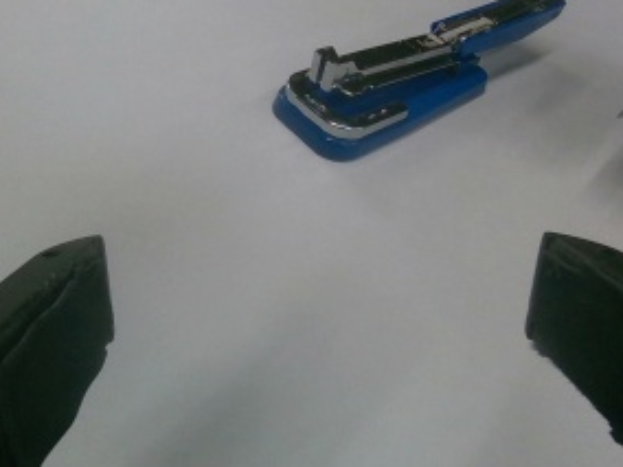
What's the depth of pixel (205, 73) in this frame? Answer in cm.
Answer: Maybe 26.2 cm.
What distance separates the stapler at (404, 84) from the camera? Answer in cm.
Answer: It's 26.0 cm away.
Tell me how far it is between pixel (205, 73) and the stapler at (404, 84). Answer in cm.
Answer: That's roughly 11.0 cm.
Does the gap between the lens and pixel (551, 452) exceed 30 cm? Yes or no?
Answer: no
